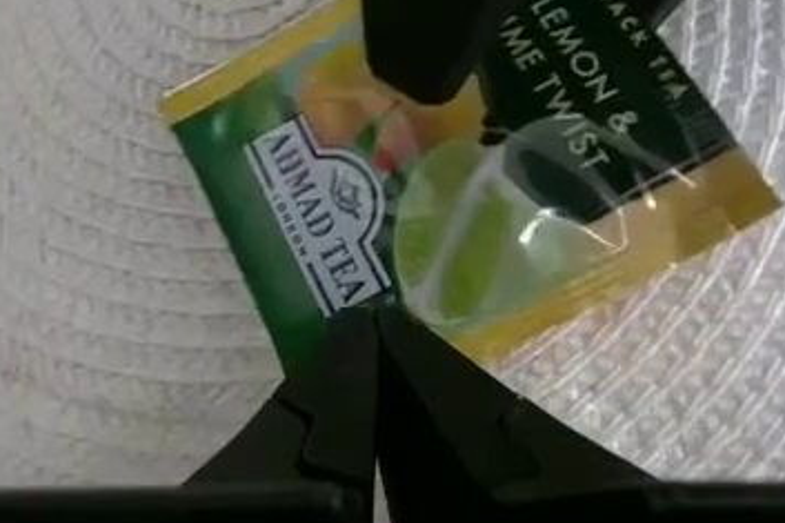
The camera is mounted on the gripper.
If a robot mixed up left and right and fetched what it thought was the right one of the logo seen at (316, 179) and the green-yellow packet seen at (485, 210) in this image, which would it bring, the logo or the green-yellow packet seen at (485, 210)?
the logo
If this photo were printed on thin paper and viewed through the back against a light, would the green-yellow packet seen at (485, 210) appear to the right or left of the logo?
left
